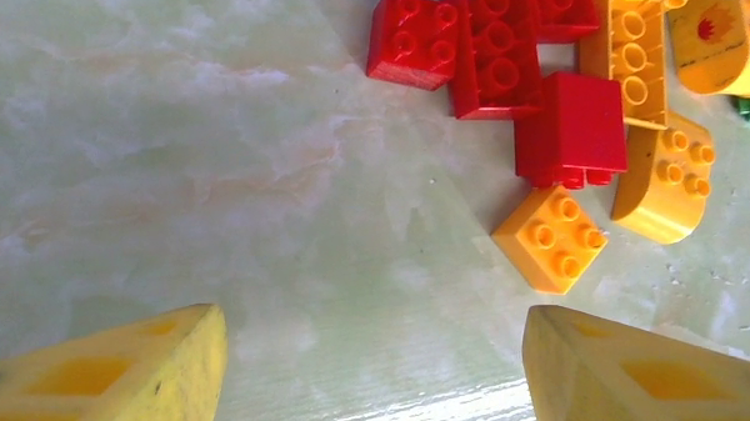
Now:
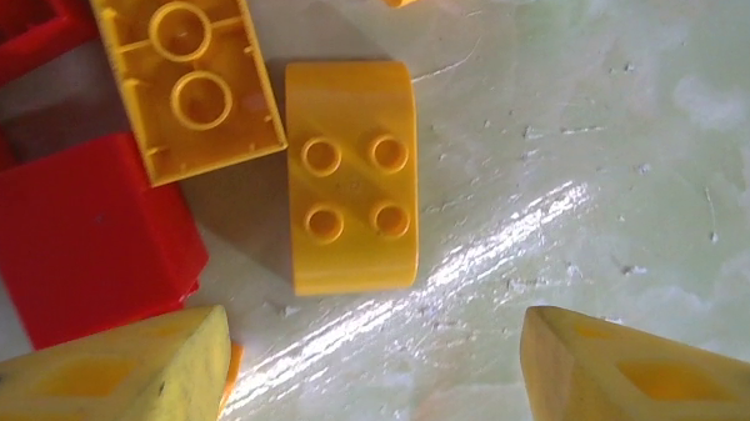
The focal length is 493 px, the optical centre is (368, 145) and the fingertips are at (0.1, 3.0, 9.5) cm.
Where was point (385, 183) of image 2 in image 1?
[695, 169]
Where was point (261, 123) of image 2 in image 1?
[657, 113]
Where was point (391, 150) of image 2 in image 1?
[708, 153]
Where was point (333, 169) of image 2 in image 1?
[683, 149]
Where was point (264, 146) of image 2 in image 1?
[658, 123]
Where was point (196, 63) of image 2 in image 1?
[635, 73]
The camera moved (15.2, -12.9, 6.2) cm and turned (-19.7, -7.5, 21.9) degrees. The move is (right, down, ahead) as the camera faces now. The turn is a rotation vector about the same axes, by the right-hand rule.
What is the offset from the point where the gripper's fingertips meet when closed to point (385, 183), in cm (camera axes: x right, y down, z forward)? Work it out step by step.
In image 1: (695, 169)
Lens distortion: small
With the camera's turn undone = (695, 169) rotated by (19.7, 7.5, -21.9) degrees = (781, -177)
Disparity in x = 781 − 385 = 396 px
Pixels from centre = 781 − 368 = 413 px
Depth = (focal length × move right − pixels from centre × move ahead) / disparity = (493 × 15.2 − 413 × 6.2) / 396 = (7493.6 − 2560.6) / 396 = 4933 / 396 = 12.5 cm
Right of the camera = (x − centre x) × depth / focal length = (385 − 368) × 12.5 / 493 = 0.4 cm
Down from the camera = (y − centre y) × depth / focal length = (183 − 145) × 12.5 / 493 = 1.0 cm
Offset = (right, down, depth) − fingertips = (0.4, 1.0, 12.5) − (0.1, 3.0, 9.5) = (0.3, -2.0, 3.0) cm
Would closing now pinch that exact spot? no
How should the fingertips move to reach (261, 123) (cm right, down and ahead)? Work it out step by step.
In image 1: (657, 113)
Lens distortion: small
With the camera's turn undone = (657, 113) rotated by (19.7, 7.5, -21.9) degrees = (721, -229)
Disparity in x = 721 − 261 = 460 px
Pixels from centre = 721 − 368 = 353 px
Depth = (focal length × move right − pixels from centre × move ahead) / disparity = (493 × 15.2 − 353 × 6.2) / 460 = (7493.6 − 2188.6) / 460 = 5305 / 460 = 11.5 cm
Right of the camera = (x − centre x) × depth / focal length = (261 − 368) × 11.5 / 493 = -2.5 cm
Down from the camera = (y − centre y) × depth / focal length = (123 − 145) × 11.5 / 493 = -0.5 cm
Offset = (right, down, depth) − fingertips = (-2.5, -0.5, 11.5) − (0.1, 3.0, 9.5) = (-2.6, -3.5, 2.0) cm
Would closing now pinch that exact spot? no
